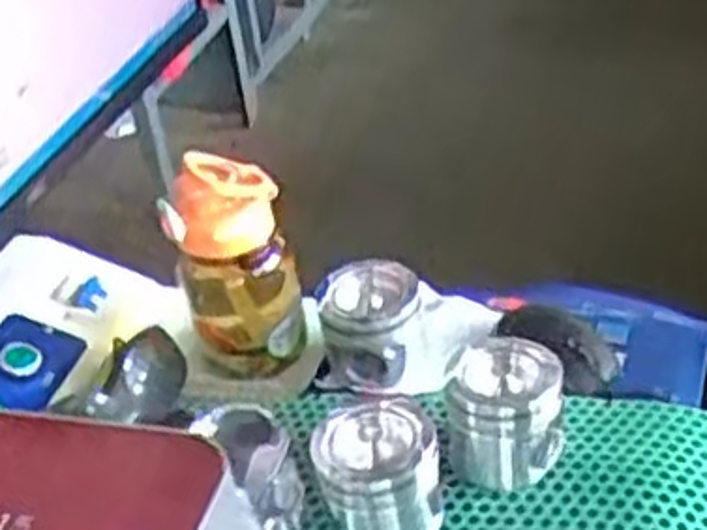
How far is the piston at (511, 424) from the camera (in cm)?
79.2
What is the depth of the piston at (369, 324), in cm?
90.3
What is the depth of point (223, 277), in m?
0.865
